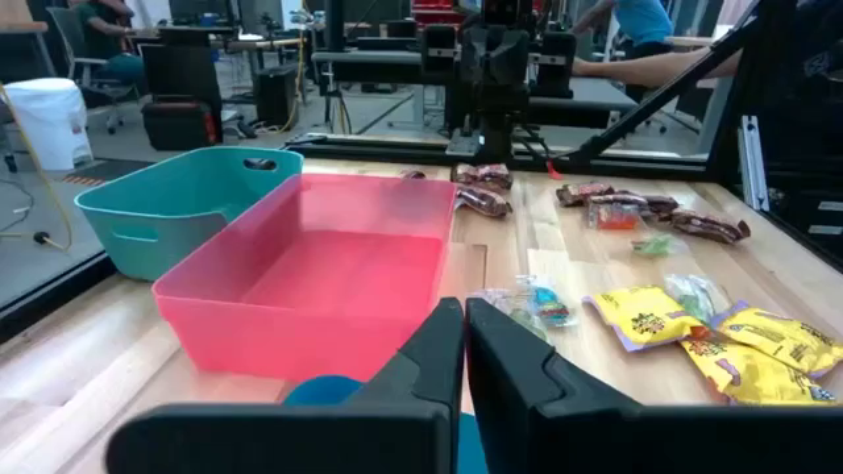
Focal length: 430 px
In the camera frame (x right, y forward, z up), what are the coordinates of the yellow packet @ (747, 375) if the origin is placed at the point where the gripper's fingertips meet? Use metres.
Answer:
(0.207, 0.175, -0.072)
